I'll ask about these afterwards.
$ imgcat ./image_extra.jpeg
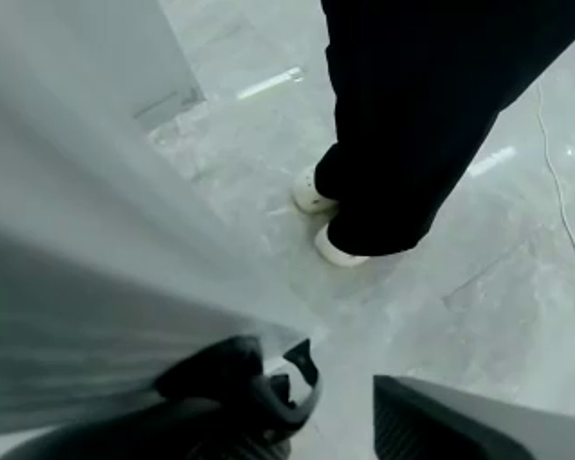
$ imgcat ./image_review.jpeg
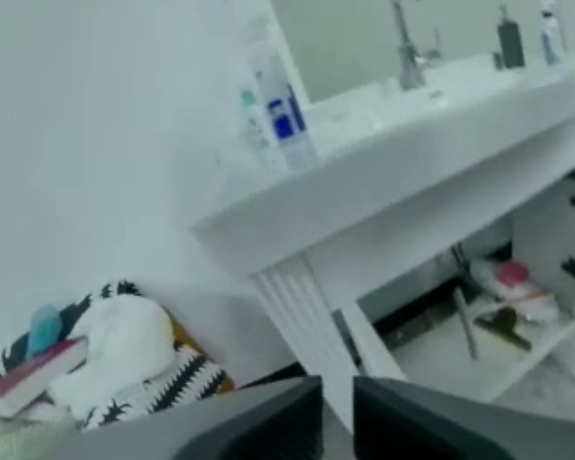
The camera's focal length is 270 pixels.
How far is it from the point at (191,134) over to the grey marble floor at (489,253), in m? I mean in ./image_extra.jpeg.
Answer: ~0.937 meters
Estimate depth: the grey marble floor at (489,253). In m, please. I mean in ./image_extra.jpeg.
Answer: ~0.575 meters
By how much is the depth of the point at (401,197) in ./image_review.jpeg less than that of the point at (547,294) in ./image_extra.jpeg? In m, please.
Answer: 0.318 meters
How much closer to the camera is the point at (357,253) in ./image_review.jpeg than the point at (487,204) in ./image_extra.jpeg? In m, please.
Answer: 0.380 meters
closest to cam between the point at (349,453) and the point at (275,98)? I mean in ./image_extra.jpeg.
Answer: The point at (349,453)
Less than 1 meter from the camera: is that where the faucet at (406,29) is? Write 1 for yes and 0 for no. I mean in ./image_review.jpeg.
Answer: 1
